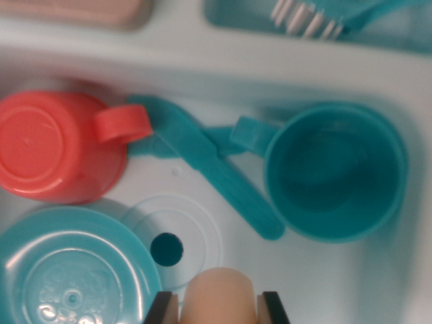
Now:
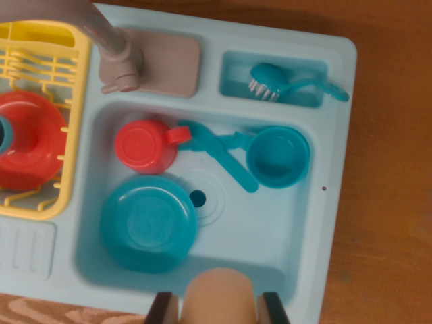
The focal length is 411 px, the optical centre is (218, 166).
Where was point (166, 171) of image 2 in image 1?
[105, 196]
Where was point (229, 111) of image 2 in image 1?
[226, 65]
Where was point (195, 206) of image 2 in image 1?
[161, 265]
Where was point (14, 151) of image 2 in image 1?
out of view
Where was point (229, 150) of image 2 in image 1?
[228, 156]
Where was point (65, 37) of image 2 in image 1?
out of view
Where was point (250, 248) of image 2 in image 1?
out of view
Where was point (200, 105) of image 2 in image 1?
[158, 50]
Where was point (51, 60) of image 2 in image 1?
out of view
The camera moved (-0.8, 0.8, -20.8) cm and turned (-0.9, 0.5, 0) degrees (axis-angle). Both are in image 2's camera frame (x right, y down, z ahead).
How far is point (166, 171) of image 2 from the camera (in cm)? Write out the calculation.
In image 1: (105, 196)
Lens distortion: small
Without the rotation = (105, 196) rotated by (0.9, -0.5, 0) degrees = (101, 190)
Shift in x = 101 - 166 = -65 px
Pixels from centre = 101 - 218 = -117 px
Depth = (focal length * move right - pixels from centre * move ahead) / shift = (411 * (-0.8) - (-117) * (-20.8)) / (-65) = (-328.8 - 2433.6) / (-65) = -2762.4 / (-65) = 42.5 cm
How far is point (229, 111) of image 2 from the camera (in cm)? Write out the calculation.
In image 1: (226, 65)
Lens distortion: small
Without the rotation = (226, 65) rotated by (0.9, -0.5, 0) degrees = (222, 58)
Shift in y = 58 - 111 = -53 px
Pixels from centre = 58 - 166 = -108 px
Depth = (focal length * move down - pixels from centre * move ahead) / shift = (411 * 0.8 - (-108) * (-20.8)) / (-53) = (328.8 - 2246.4) / (-53) = -1917.6 / (-53) = 36.2 cm
